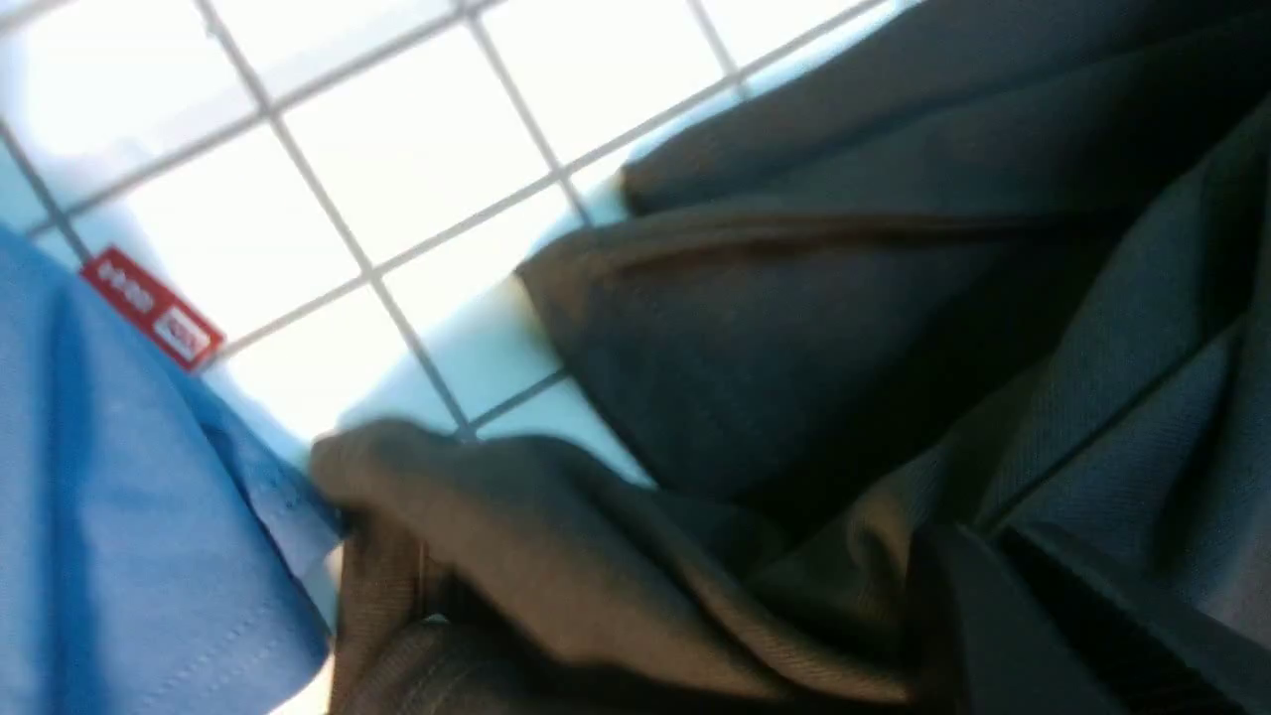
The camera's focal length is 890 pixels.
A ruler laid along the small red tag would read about 30 millimeters.
